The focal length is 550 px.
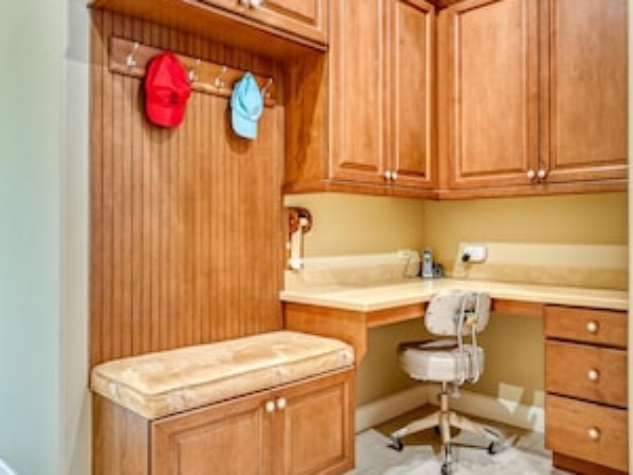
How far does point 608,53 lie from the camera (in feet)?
8.03

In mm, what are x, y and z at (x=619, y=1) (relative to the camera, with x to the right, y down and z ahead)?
(1405, -1094, 2407)

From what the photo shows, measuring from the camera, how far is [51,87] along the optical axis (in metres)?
2.06

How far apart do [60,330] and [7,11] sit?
142 centimetres

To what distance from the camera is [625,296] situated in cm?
240

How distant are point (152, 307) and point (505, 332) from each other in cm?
200

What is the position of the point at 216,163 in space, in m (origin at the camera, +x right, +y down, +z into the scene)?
(-0.43, -0.33, 2.46)

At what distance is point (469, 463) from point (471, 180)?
4.81ft

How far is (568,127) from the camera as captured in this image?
8.49 feet

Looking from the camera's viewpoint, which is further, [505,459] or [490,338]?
[490,338]

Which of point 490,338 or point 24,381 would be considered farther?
point 490,338

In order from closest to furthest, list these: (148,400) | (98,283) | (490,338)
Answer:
(148,400) → (98,283) → (490,338)

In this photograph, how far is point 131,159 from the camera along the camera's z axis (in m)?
2.19

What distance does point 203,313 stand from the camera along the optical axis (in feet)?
7.96

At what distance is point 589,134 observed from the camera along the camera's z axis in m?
2.52

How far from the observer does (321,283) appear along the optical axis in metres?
2.96

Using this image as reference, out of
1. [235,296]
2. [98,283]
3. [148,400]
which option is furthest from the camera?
[235,296]

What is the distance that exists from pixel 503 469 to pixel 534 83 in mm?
1914

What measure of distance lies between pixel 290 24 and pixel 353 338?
1381 mm

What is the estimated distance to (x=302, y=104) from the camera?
265cm

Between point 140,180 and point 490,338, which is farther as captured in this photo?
point 490,338

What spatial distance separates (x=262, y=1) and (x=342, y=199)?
3.86ft

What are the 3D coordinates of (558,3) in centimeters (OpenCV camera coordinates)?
(121, -117, 262)
